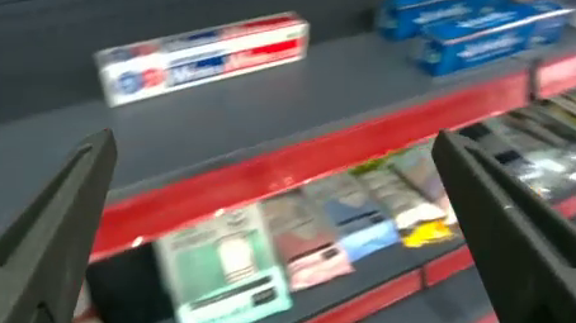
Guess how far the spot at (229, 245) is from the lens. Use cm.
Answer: 64.8 cm.
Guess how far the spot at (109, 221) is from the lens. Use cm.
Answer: 30.4 cm.
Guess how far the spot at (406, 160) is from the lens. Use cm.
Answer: 90.5 cm.
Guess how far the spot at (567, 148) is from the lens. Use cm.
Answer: 95.3 cm.
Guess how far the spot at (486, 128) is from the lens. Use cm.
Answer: 90.9 cm.
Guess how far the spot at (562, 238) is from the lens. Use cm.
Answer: 9.1 cm.
